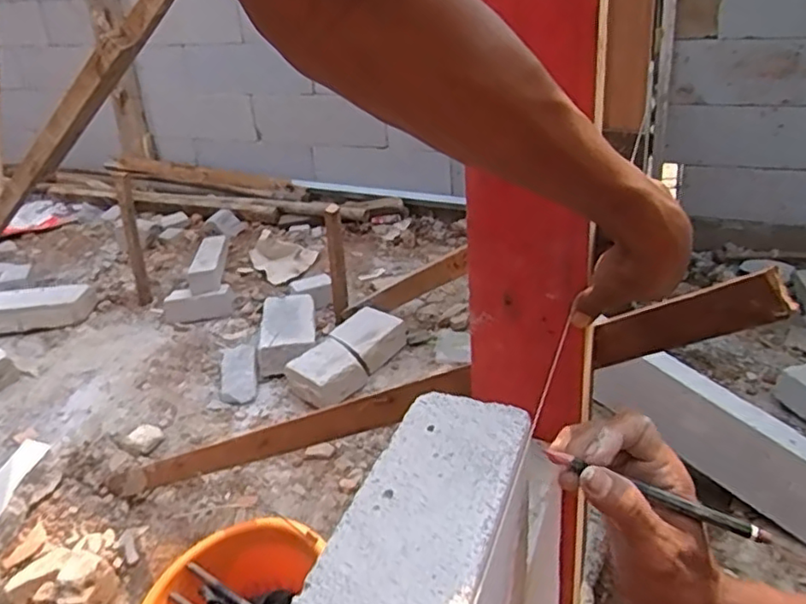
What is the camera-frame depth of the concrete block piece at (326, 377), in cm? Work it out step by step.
Edges: (295, 396), (355, 356)
Physical size parallel to the image plane ≈ 16.1 cm
Size in pixels = √((355 − 295)² + (396 − 356)²) = 72 px
Focal length ≈ 610 px
Depth = focal length × physical size ÷ size in pixels = 610 × 16.1 ÷ 72 = 136.4 cm
